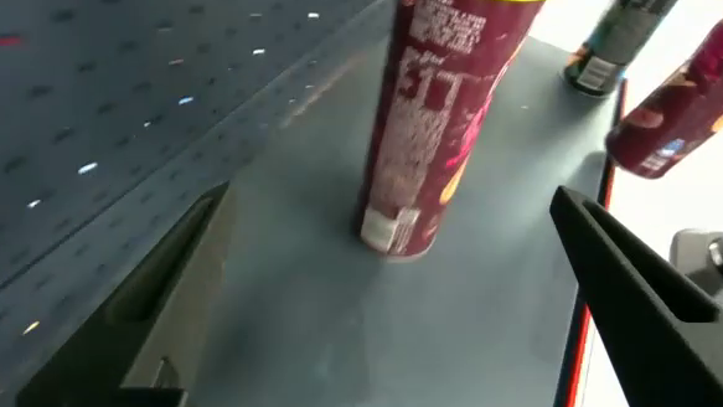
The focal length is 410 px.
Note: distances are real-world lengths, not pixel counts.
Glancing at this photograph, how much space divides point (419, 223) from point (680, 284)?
19.6 centimetres

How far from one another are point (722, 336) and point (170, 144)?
0.952 feet

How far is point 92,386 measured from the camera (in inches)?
2.50

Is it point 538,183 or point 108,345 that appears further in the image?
point 538,183

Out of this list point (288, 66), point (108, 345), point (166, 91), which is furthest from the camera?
point (288, 66)

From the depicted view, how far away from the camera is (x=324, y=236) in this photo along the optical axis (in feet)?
1.04

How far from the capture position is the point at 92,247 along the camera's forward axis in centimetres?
25.4

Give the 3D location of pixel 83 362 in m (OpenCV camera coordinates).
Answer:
(-0.047, 0.027, 0.067)

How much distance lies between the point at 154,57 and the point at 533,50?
46.8 cm

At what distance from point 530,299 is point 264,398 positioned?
0.642 feet

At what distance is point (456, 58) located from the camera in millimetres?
186

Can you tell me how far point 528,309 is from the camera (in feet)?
0.95

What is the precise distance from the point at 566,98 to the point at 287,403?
43.5 centimetres

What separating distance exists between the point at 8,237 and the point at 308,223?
0.587 feet

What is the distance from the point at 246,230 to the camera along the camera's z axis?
313 millimetres

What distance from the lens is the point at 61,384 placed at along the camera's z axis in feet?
0.21

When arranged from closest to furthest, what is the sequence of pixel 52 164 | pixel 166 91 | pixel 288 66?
pixel 52 164, pixel 166 91, pixel 288 66

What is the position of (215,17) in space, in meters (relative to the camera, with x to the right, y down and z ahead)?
(-0.095, -0.120, 0.267)

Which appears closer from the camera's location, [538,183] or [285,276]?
[285,276]

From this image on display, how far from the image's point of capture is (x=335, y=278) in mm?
292

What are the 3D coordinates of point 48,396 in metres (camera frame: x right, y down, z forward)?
(-0.048, 0.030, 0.062)

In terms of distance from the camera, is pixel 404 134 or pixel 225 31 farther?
pixel 225 31

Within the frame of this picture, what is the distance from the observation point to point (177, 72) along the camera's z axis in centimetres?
25.9
